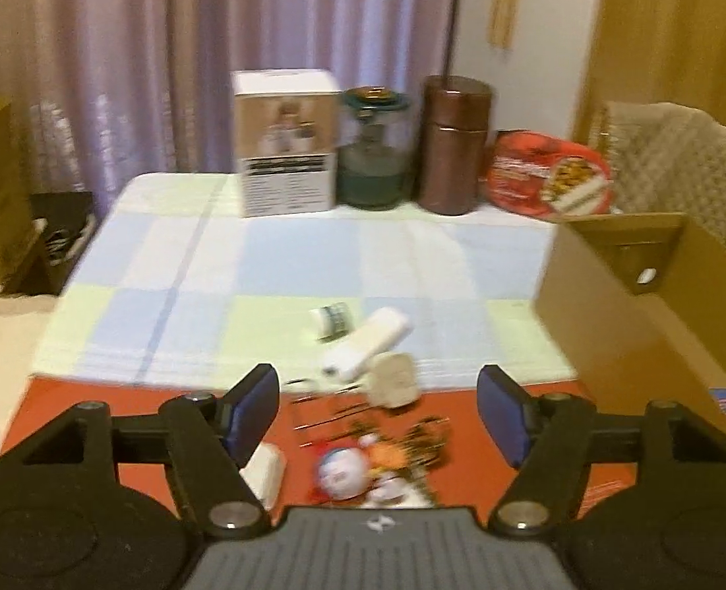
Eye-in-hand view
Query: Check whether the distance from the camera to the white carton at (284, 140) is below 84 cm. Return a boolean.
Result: true
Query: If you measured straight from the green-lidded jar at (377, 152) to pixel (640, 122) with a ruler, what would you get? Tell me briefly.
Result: Close to 47.9 cm.
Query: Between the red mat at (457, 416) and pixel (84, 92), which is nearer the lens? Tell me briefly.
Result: The red mat at (457, 416) is closest.
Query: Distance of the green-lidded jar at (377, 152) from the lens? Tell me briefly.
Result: Roughly 67.9 cm from the viewpoint.
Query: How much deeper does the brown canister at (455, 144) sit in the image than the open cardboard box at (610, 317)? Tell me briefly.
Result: Something like 25.6 cm.
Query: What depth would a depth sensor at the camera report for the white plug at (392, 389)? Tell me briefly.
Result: Close to 43.8 cm.
